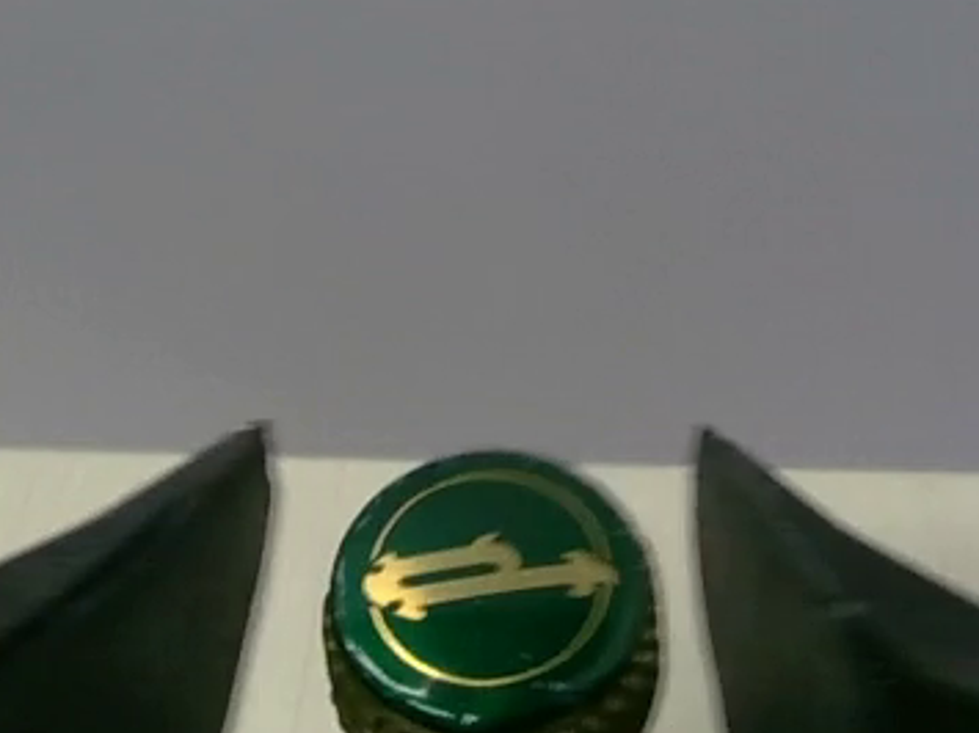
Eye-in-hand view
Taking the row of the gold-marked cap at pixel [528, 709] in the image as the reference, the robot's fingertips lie above it.
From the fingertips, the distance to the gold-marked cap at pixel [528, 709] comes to 6.6 centimeters.
